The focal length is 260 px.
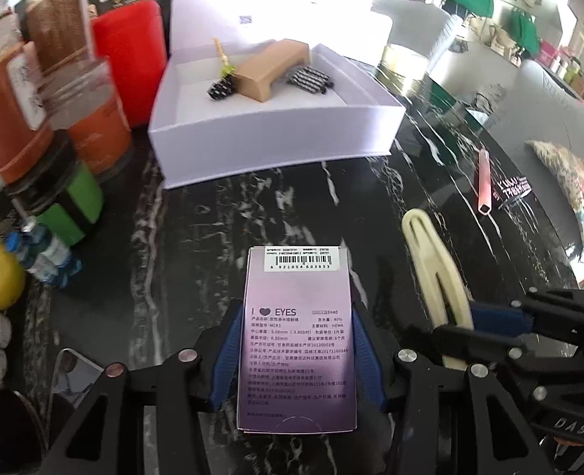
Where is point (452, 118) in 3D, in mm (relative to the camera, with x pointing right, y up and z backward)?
(271, 202, -334)

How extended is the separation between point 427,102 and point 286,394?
45.8cm

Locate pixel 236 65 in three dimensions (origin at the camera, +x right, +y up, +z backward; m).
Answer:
(-0.082, 0.253, -0.306)

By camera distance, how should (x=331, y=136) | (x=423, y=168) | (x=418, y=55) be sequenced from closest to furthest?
(x=331, y=136)
(x=423, y=168)
(x=418, y=55)

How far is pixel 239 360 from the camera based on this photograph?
0.333 feet

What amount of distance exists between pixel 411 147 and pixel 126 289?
312mm

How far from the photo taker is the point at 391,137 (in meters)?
0.227

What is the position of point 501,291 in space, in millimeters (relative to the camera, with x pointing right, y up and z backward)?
(189, -48, -169)

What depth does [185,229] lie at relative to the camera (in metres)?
0.178

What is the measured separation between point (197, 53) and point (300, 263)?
0.336 meters

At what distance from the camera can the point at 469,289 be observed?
0.554 ft

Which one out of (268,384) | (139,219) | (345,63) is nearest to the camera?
(268,384)

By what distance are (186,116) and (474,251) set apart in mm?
333

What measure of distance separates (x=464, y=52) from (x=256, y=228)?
241.1 centimetres

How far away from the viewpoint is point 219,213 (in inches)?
7.41

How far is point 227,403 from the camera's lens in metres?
0.119

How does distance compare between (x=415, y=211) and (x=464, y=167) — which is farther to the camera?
(x=464, y=167)

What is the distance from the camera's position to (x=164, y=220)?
0.181 metres

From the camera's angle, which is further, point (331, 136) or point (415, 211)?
point (331, 136)

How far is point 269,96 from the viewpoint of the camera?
10.88 inches

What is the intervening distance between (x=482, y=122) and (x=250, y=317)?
6.584 feet

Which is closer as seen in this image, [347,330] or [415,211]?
[347,330]

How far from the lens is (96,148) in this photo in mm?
168
